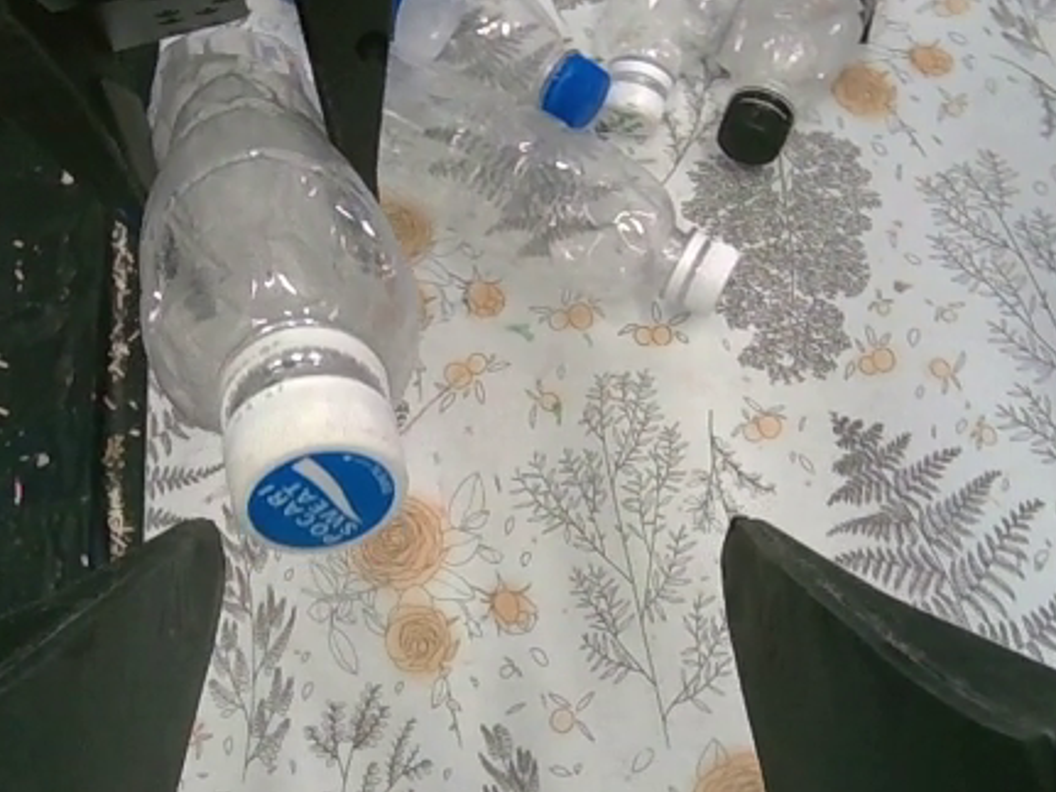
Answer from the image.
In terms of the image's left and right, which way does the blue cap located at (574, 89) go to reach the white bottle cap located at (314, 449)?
Left.
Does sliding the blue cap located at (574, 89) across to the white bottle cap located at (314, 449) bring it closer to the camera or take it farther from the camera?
Closer.
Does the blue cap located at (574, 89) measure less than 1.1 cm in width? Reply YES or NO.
NO.
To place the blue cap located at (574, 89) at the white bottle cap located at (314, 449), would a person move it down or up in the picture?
Down.
